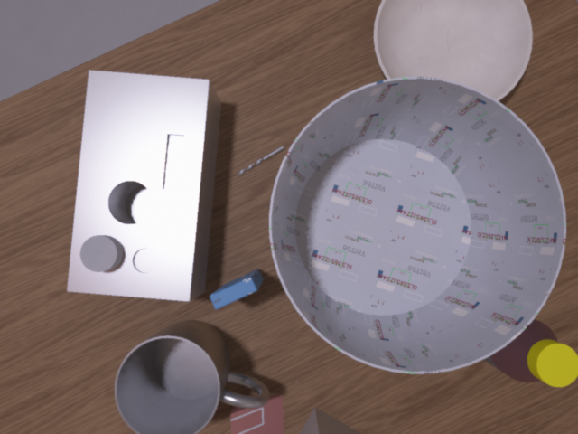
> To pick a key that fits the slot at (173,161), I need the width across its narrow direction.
1.5 cm
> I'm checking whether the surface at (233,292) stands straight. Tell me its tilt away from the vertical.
89°
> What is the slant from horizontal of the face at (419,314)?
70°
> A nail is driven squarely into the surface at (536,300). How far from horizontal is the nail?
1°
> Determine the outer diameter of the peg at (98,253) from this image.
3.0 cm
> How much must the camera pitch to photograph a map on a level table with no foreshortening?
2°
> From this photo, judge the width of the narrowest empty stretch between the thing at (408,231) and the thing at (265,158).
3.6 cm
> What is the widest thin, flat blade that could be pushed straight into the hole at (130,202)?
3.8 cm
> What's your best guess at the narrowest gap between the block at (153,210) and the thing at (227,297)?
1.9 cm
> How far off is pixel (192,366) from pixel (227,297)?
12.3 cm
